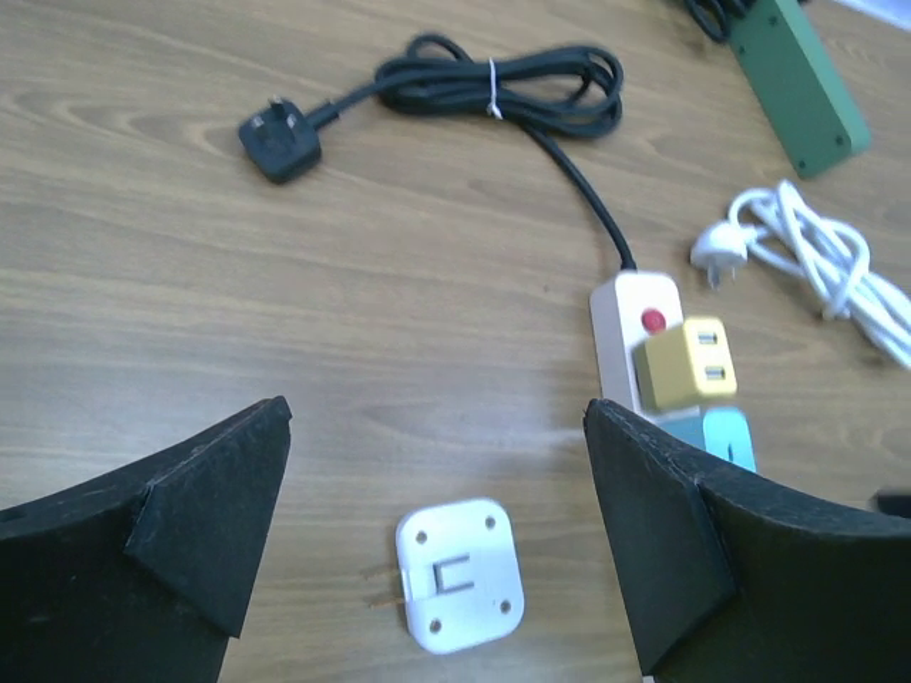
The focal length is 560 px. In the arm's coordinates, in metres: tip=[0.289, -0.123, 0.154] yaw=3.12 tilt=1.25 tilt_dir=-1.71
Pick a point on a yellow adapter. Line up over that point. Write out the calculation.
Yellow adapter: pixel (685, 366)
Spot straight below the gripper: (356, 474)
Error right in the image ≈ 0.146 m
Error up in the image ≈ 0.047 m
Image right, in the arm's axes = (cos(yaw), sin(yaw)) = (cos(3.12), sin(3.12)) = (-1.000, 0.022)
Image up, in the arm's axes = (-sin(yaw), cos(yaw)) = (-0.022, -1.000)
Move = error right × image right + error up × image up = 0.146 × (-1.000, 0.022) + 0.047 × (-0.022, -1.000) = (-0.147, -0.044) m
New position = tip + move = (0.289, -0.123) + (-0.147, -0.044) = (0.142, -0.167) m
Distance to move = √((-0.147)² + (-0.044)²) = 0.153 m
Lined up already (within 0.02 m)? 0.153 ≥ 0.02, so no
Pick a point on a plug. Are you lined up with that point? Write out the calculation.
Plug: pixel (719, 249)
Spot straight below the gripper: (356, 474)
Error right in the image ≈ 0.222 m
Error up in the image ≈ 0.146 m
Image right, in the arm's axes = (cos(yaw), sin(yaw)) = (cos(3.12), sin(3.12)) = (-1.000, 0.022)
Image up, in the arm's axes = (-sin(yaw), cos(yaw)) = (-0.022, -1.000)
Move = error right × image right + error up × image up = 0.222 × (-1.000, 0.022) + 0.146 × (-0.022, -1.000) = (-0.225, -0.141) m
New position = tip + move = (0.289, -0.123) + (-0.225, -0.141) = (0.064, -0.264) m
Distance to move = √((-0.225)² + (-0.141)²) = 0.266 m
Lined up (within 0.02 m)? 0.266 ≥ 0.02, so no
